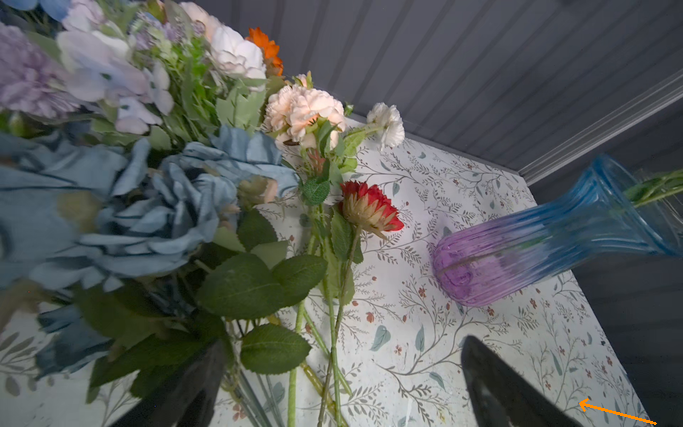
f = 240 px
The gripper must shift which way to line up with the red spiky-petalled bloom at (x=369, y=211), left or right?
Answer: right
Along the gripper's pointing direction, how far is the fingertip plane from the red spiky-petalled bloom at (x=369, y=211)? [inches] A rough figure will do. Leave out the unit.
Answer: 8
